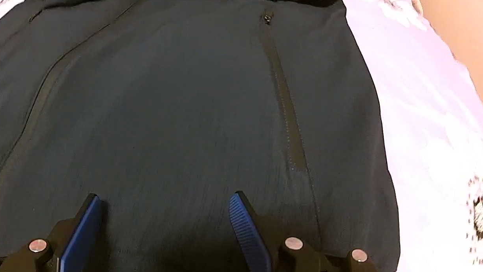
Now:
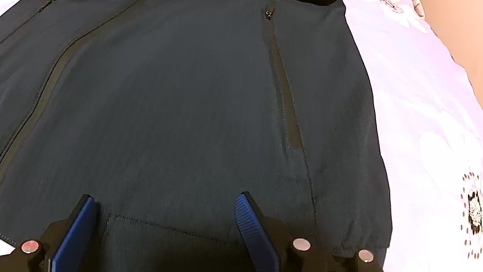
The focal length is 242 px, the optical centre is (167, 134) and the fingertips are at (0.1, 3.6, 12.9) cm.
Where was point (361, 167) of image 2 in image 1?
[367, 181]
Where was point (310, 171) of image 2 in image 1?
[311, 179]
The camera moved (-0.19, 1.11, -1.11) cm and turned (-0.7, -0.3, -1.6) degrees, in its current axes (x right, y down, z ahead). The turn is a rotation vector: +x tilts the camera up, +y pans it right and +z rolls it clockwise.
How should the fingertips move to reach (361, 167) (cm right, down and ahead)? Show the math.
In image 1: (367, 181)
Lens distortion: too large to triangulate
Estimated depth ≈ 11.6 cm
Right of the camera ≈ 12.3 cm
Down from the camera ≈ 2.1 cm
From the fingertips = (right, down, depth) - fingertips = (12.3, 2.1, 11.6) - (0.1, 3.6, 12.9) = (12.2, -1.5, -1.3) cm
Between the fingers? no
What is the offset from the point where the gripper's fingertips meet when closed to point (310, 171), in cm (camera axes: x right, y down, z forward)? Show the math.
In image 1: (311, 179)
Lens distortion: too large to triangulate
Estimated depth ≈ 12.0 cm
Right of the camera ≈ 8.1 cm
Down from the camera ≈ 2.1 cm
From the fingertips = (right, down, depth) - fingertips = (8.1, 2.1, 12.0) - (0.1, 3.6, 12.9) = (8.0, -1.5, -0.9) cm
Between the fingers? no
